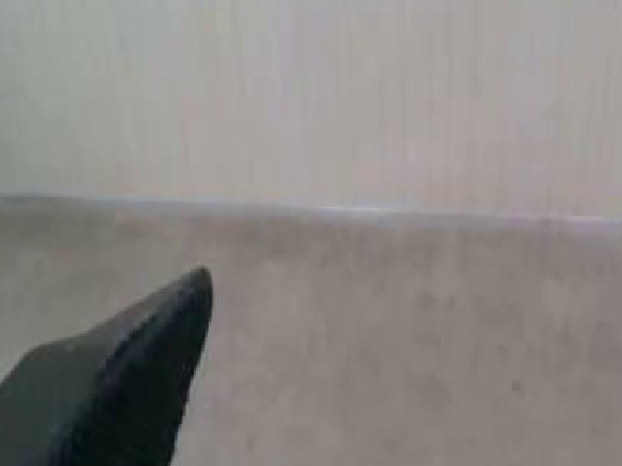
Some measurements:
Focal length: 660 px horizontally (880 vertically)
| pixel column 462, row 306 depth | 85 cm |
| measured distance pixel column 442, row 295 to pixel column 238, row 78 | 38 cm |
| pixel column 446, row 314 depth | 84 cm |
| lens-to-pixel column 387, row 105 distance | 96 cm |
